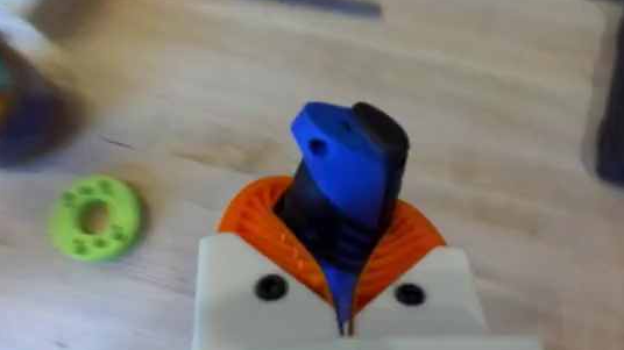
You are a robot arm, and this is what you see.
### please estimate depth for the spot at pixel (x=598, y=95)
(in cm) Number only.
48.4

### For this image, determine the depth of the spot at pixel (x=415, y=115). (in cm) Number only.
48.7

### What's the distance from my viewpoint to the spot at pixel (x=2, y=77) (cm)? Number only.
43.0

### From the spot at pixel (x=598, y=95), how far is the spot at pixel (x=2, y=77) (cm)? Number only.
63.8

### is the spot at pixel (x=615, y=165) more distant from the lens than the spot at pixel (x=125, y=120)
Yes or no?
no

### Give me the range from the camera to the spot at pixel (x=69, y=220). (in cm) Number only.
45.0

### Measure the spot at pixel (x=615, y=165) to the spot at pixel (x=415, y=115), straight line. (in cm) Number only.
20.9

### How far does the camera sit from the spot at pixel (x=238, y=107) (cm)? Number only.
49.9

